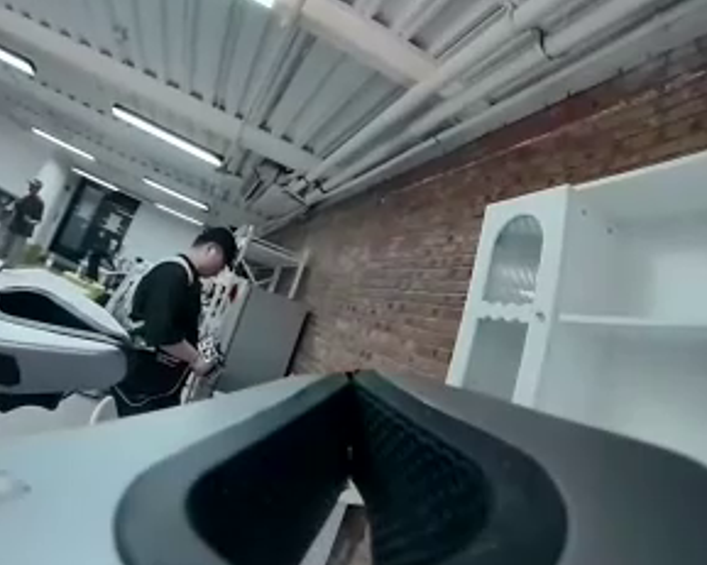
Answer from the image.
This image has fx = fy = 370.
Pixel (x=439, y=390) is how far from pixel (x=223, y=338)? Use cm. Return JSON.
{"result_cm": 295.6}
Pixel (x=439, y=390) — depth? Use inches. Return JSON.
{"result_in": 3.7}
